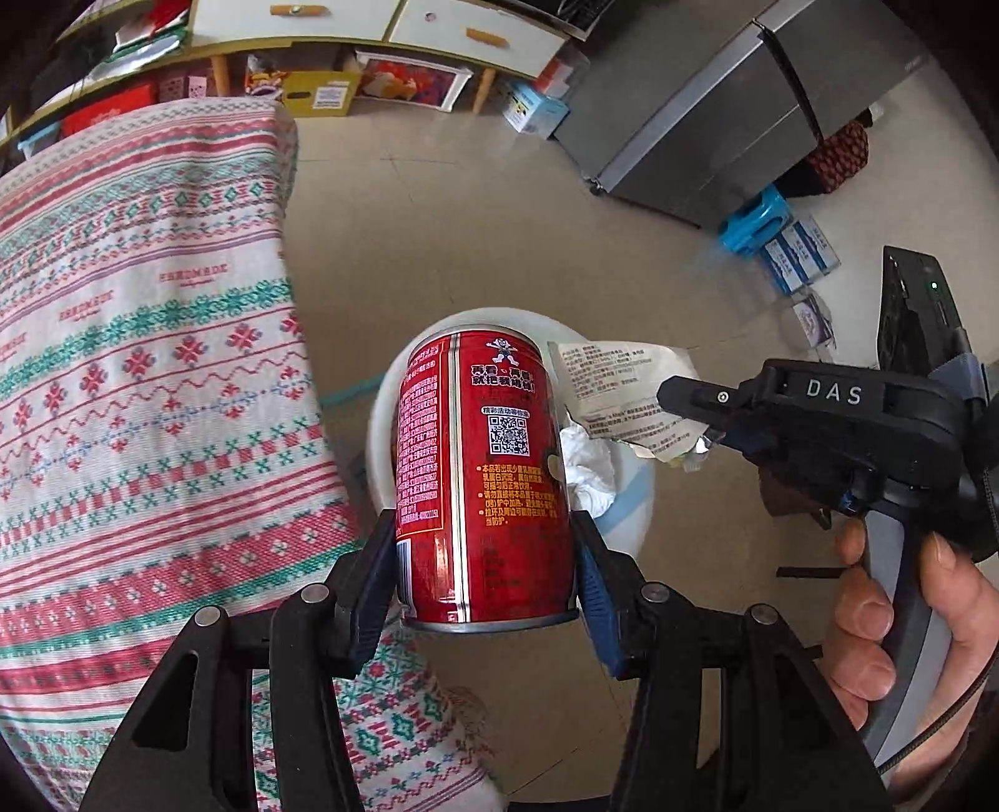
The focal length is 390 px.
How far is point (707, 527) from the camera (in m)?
0.764
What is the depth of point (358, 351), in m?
0.524
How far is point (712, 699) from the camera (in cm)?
61.3
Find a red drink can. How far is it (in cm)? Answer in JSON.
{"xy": [484, 539], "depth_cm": 8.0}
